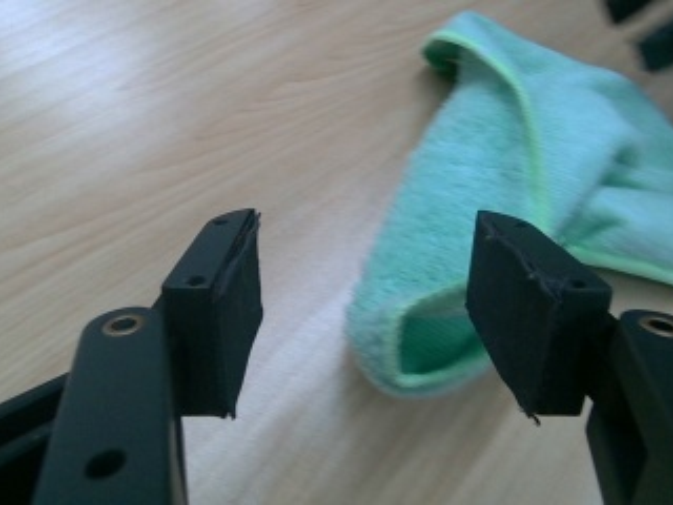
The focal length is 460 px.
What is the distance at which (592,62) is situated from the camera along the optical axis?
0.902ft

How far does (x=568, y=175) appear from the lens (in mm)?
180

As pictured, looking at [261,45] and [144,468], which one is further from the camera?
[261,45]

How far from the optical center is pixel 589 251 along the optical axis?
0.191m

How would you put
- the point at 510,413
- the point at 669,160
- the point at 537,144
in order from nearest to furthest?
the point at 510,413, the point at 537,144, the point at 669,160

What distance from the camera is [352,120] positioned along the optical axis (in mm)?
234

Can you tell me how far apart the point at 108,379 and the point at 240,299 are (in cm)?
3.3

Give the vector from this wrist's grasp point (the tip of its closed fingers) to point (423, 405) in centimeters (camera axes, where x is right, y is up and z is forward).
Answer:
(2.1, -5.2, 5.0)

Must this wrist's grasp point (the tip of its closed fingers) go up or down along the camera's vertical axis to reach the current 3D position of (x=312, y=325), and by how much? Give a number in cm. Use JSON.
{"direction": "down", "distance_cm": 2.6}

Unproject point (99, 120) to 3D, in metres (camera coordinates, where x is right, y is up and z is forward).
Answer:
(-0.116, 0.065, 0.223)

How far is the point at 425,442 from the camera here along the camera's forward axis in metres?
0.155

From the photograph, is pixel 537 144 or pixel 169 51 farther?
pixel 169 51

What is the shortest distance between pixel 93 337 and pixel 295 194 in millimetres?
140

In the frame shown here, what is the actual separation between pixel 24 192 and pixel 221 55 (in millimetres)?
125

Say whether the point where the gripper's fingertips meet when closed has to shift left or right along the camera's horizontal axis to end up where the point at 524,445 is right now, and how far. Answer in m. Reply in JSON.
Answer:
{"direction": "right", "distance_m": 0.055}

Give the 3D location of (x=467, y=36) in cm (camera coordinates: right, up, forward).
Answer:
(6.4, 10.5, 22.1)

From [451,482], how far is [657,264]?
12.6cm

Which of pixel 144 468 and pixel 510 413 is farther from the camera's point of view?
pixel 510 413

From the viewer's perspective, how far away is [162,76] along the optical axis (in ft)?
0.797

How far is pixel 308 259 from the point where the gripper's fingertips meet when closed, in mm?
81

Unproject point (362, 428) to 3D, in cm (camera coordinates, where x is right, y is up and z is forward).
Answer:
(0.9, -6.0, 15.6)

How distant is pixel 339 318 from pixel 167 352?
4.24 inches

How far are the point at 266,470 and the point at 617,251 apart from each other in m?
0.161

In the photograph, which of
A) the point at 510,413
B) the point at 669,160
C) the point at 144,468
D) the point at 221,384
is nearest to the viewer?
the point at 144,468

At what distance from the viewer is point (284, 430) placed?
154 mm

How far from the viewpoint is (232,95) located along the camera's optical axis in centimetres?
23.9

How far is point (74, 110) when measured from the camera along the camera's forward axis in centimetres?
22.6
